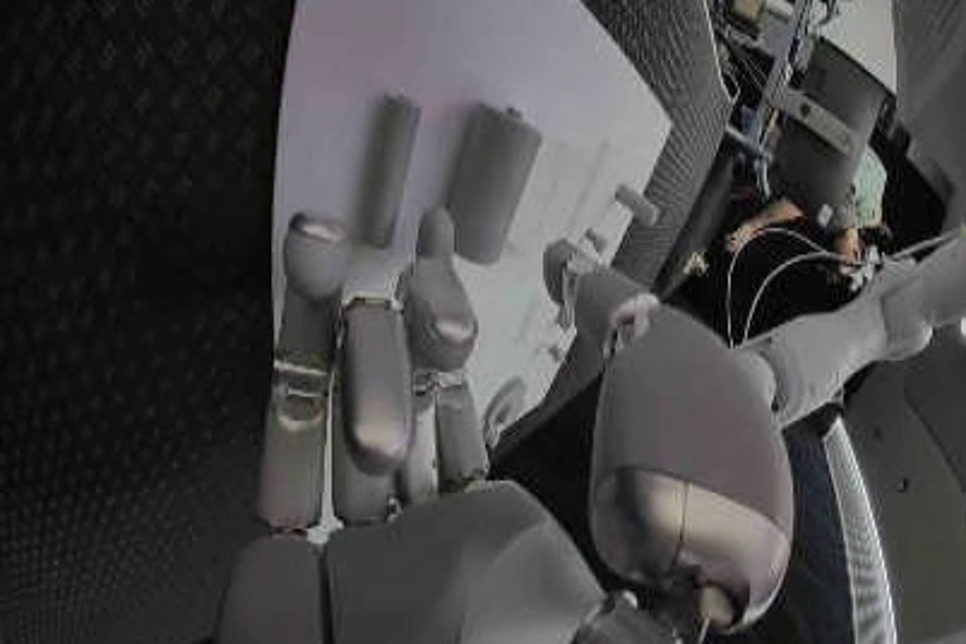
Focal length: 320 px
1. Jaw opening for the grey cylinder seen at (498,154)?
The grey cylinder seen at (498,154): about 0.032 m.
